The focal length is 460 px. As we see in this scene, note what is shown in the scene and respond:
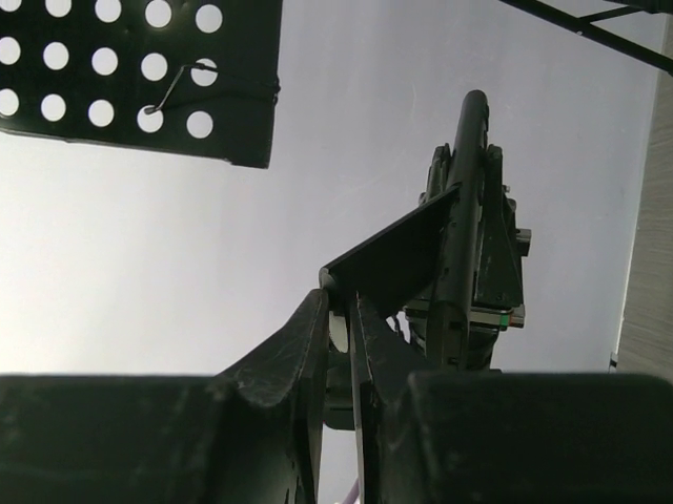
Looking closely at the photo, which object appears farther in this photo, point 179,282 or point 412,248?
point 179,282

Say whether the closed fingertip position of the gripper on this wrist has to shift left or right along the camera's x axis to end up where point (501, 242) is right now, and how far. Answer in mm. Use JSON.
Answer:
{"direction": "right", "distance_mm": 74}

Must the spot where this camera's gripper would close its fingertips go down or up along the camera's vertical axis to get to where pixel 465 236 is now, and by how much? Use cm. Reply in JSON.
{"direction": "up", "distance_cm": 2.2}

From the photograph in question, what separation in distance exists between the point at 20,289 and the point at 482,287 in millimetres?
755

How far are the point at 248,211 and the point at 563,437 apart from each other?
0.68 meters

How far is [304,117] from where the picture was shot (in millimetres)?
668

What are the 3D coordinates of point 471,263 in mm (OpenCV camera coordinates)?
(43, 4, 144)

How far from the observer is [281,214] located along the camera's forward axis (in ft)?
2.24

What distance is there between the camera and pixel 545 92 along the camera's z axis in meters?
0.64

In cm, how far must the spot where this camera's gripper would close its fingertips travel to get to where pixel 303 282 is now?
54.2

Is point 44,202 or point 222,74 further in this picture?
point 44,202

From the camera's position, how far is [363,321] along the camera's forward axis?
0.376ft

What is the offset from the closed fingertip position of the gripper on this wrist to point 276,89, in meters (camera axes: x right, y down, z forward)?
(-0.049, -0.147, 0.213)

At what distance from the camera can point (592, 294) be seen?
0.66 metres

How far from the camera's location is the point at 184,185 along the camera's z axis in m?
0.69

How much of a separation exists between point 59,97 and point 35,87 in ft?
0.07

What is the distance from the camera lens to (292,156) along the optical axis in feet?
2.21

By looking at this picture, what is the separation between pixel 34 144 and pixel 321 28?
0.47m

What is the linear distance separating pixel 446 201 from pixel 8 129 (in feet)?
1.35

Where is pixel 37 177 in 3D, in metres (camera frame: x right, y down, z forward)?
(-0.456, -0.113, 0.700)

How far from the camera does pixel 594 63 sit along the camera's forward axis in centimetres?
62.5

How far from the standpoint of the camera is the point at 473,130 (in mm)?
198

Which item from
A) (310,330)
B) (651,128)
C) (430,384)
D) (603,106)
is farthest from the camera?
(603,106)

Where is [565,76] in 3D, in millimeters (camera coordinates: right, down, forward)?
(324, -249, 632)

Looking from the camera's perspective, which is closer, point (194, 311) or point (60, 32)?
point (60, 32)

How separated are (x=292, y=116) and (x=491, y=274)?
1.706 ft

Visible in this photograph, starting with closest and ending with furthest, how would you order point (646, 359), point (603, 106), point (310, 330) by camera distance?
point (310, 330) < point (646, 359) < point (603, 106)
